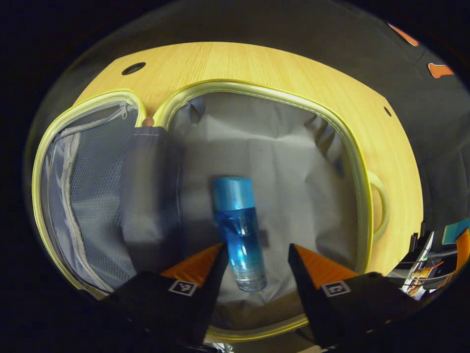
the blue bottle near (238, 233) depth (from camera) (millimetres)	138
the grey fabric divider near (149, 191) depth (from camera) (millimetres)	95
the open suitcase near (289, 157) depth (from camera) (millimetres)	211
